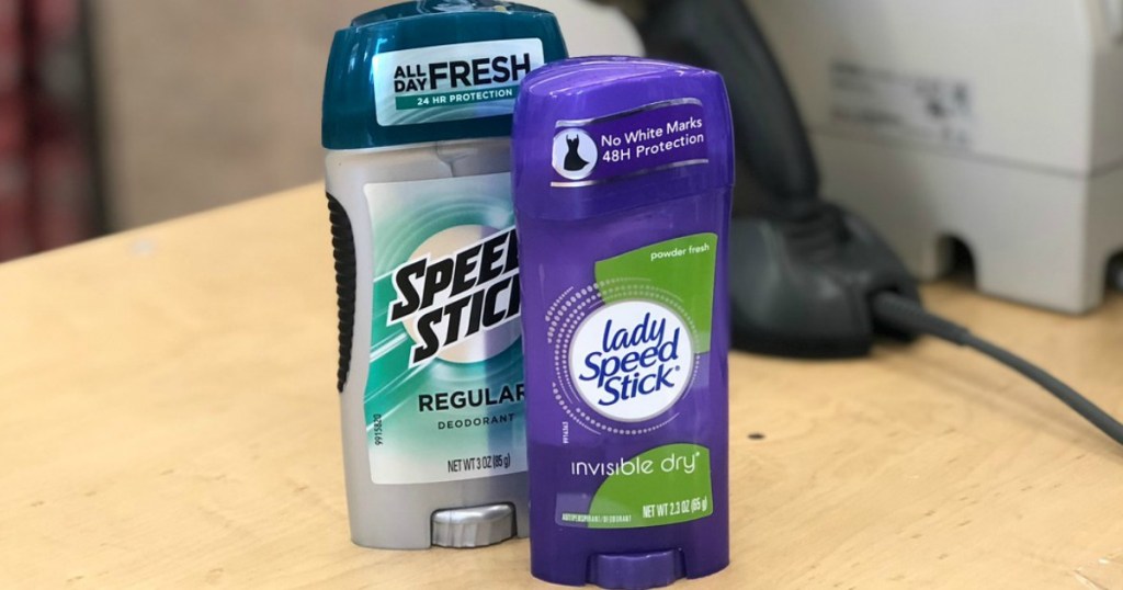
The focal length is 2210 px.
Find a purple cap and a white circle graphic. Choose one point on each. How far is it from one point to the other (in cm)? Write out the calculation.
Purple cap: pixel (619, 136), depth ≈ 60.4 cm
White circle graphic: pixel (632, 360), depth ≈ 62.4 cm
Gap across the image ≈ 6.2 cm
Depth gap = 62.4 − 60.4 = 2.0 cm
Straight-line distance = √(gap across the image² + depth gap²) = √(6.2² + 2.0²) = 6.5 cm
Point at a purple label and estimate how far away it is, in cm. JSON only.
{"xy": [630, 143], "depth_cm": 60.5}
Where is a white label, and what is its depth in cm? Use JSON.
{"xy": [443, 332], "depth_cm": 65.1}
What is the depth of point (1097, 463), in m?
0.716
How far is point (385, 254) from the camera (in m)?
0.641
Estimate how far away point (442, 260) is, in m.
0.646
